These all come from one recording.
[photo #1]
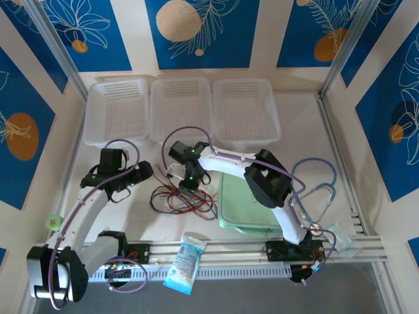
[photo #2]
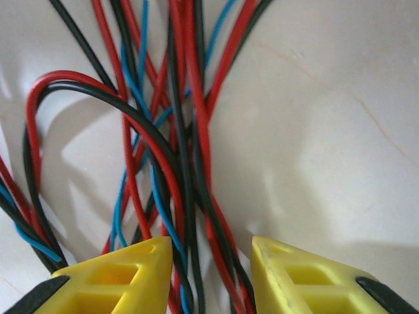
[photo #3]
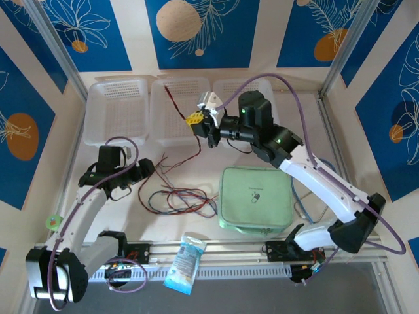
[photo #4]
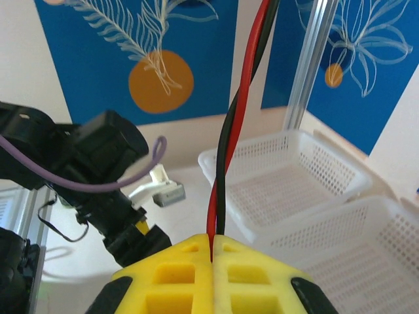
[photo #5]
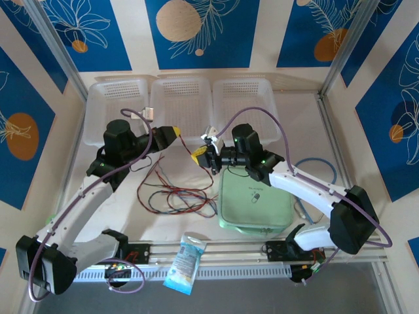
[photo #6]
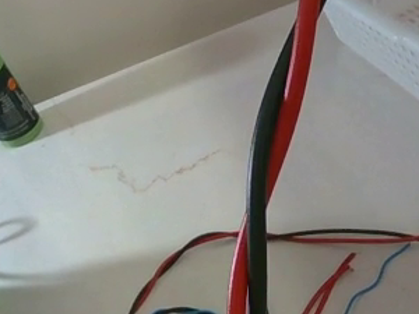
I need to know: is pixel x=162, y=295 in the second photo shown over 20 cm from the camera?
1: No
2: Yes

1: No

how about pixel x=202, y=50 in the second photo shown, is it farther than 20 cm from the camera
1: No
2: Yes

1: No

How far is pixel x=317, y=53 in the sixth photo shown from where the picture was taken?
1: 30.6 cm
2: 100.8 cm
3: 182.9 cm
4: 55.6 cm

4: 55.6 cm

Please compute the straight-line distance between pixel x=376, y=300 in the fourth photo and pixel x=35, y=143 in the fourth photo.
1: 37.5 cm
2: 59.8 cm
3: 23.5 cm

2: 59.8 cm

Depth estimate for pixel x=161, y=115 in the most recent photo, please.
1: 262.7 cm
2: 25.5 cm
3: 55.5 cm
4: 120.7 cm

3: 55.5 cm

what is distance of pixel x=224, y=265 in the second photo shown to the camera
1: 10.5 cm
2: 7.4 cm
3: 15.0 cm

1: 10.5 cm

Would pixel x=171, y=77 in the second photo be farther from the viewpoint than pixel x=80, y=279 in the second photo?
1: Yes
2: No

1: Yes

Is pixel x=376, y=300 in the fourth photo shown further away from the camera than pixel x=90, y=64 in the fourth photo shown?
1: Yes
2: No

2: No

